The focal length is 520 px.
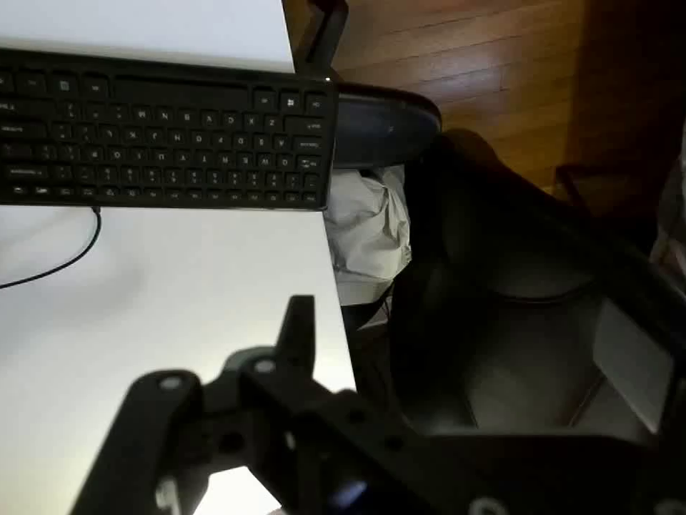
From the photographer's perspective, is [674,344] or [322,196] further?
[322,196]

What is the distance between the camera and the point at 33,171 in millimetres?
473

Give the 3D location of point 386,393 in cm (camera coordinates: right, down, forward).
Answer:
(8.6, 26.8, 103.5)

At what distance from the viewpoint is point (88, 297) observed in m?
0.586

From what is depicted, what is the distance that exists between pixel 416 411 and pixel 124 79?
70.2cm

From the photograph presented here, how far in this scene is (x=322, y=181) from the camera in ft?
1.783

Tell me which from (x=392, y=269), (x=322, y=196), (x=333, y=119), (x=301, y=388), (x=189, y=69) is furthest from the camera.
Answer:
(x=392, y=269)

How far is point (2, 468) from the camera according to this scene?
2.366ft

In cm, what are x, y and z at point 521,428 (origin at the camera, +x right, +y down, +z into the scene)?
(24.5, 23.5, 71.7)

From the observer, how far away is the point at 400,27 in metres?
1.245

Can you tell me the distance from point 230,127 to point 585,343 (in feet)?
1.515

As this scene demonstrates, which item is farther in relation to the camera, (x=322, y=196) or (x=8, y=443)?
(x=8, y=443)

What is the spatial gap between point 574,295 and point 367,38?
2.878 ft

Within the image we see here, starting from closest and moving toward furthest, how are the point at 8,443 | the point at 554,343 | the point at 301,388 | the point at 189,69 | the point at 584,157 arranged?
the point at 301,388 < the point at 189,69 < the point at 554,343 < the point at 8,443 < the point at 584,157

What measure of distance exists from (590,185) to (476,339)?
1078 millimetres

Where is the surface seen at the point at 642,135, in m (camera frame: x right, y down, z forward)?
(0.889, -0.362, 1.543)

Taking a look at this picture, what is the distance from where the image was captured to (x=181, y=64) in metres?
0.459

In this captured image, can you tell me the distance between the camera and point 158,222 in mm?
549

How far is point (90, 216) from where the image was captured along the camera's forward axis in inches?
20.90

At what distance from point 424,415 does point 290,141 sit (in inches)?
22.72

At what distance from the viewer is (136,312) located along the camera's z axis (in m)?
0.609

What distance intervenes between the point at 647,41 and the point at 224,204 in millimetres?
1352

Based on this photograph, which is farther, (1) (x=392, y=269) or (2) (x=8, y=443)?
(1) (x=392, y=269)
